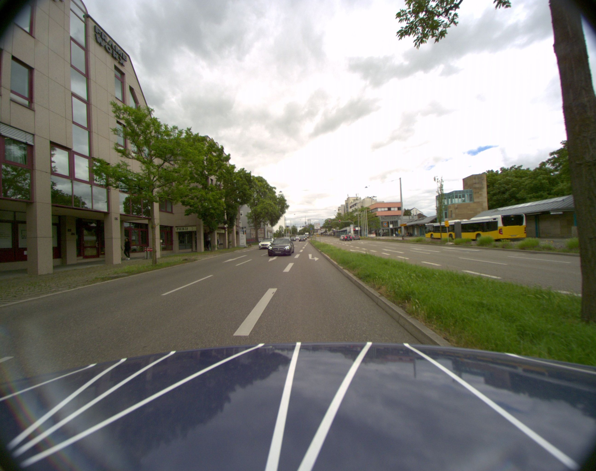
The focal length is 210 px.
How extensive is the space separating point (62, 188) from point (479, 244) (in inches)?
1221

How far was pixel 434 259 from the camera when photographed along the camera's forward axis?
12.8 meters

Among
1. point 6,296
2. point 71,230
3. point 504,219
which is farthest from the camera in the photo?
point 504,219

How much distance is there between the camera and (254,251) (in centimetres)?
2514

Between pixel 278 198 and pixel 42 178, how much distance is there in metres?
36.5

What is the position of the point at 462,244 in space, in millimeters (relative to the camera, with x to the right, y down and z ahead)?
(16422, 660, 21095)

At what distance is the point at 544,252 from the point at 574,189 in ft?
54.7

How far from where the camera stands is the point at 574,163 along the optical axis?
2.73m

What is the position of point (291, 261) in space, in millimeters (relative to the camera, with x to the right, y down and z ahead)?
(-501, 1591, 14370)

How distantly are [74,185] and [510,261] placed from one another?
24.4 m

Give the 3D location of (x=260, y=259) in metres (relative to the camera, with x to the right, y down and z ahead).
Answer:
(-2.83, 1.62, 15.46)

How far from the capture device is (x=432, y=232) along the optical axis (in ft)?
127

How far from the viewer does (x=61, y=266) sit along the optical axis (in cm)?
1360

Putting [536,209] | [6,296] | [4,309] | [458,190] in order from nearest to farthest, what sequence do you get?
[4,309]
[6,296]
[536,209]
[458,190]

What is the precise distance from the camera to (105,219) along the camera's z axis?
1590cm

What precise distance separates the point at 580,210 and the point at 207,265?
46.8 feet

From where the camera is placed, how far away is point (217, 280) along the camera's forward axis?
8372mm

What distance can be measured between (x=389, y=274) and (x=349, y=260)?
3.10m

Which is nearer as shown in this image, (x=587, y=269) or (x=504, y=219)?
(x=587, y=269)

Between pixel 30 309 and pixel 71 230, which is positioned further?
pixel 71 230

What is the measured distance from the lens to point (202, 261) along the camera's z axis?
1537cm

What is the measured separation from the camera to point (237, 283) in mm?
7806

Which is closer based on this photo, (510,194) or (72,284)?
(72,284)
